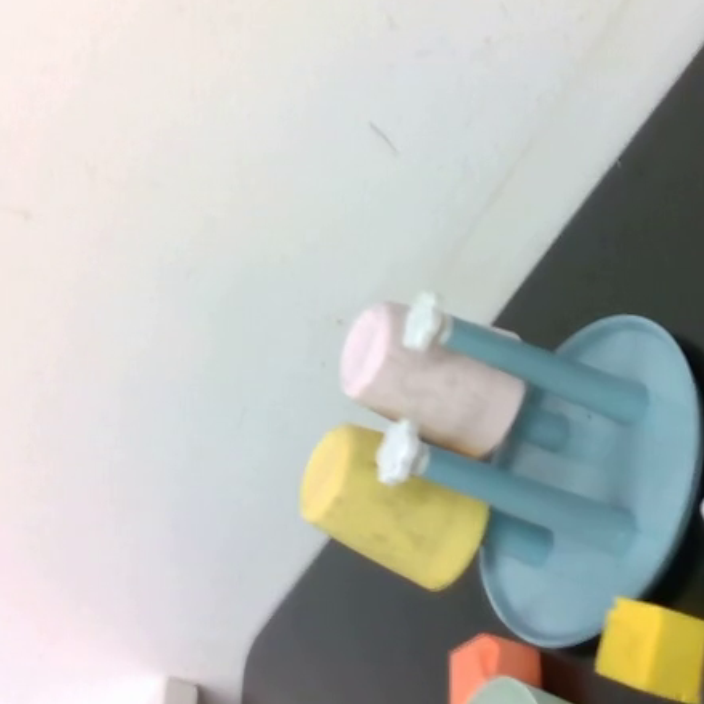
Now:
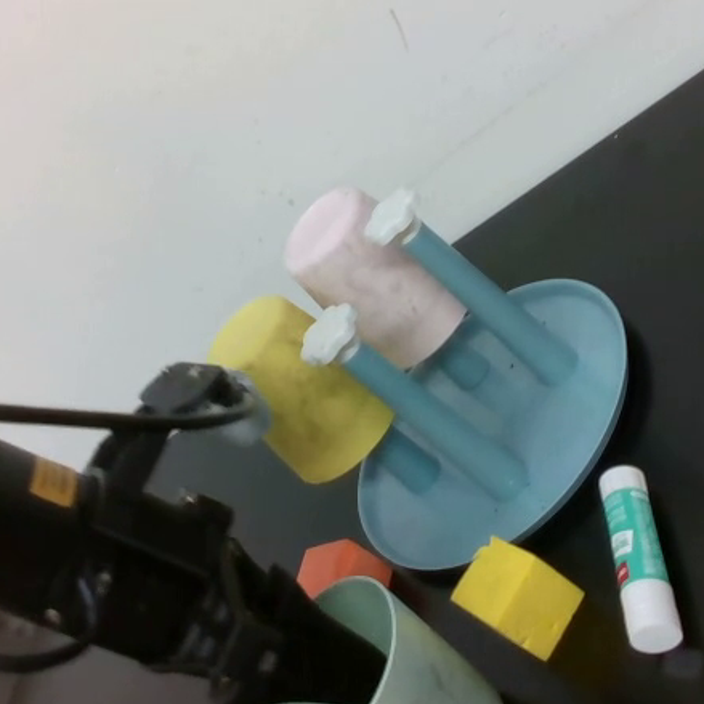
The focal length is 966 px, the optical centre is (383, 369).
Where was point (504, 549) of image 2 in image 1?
[629, 607]
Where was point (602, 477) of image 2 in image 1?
[703, 507]
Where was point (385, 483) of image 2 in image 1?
[505, 566]
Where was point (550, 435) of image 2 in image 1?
[645, 475]
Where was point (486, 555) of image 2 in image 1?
[615, 618]
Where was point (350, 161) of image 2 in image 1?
[380, 268]
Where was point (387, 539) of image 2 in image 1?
[524, 621]
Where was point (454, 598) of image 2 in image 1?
[599, 670]
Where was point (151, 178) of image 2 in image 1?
[208, 344]
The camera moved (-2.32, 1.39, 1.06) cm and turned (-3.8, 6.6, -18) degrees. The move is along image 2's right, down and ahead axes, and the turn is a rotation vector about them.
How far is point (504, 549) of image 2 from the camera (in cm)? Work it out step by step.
In image 1: (629, 607)
Lens distortion: small
Without the rotation = (629, 607) rotated by (3.8, -6.6, 18) degrees = (440, 582)
Parallax in x = 440 - 504 = -64 px
Pixels from centre = 440 - 383 = 57 px
Depth = (focal length × move right - pixels from centre × move ahead) / parallax = (966 × (-2.32) - 57 × 1.06) / (-64) = (-2241.12 - 60.42) / (-64) = -2301.54 / (-64) = 36.0 cm
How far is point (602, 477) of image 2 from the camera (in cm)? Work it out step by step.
In image 1: (703, 507)
Lens distortion: small
Without the rotation = (703, 507) rotated by (3.8, -6.6, 18) degrees = (537, 512)
Parallax in x = 537 - 602 = -65 px
Pixels from centre = 537 - 383 = 154 px
Depth = (focal length × move right - pixels from centre × move ahead) / parallax = (966 × (-2.32) - 154 × 1.06) / (-65) = (-2241.12 - 163.24) / (-65) = -2404.36 / (-65) = 37.0 cm
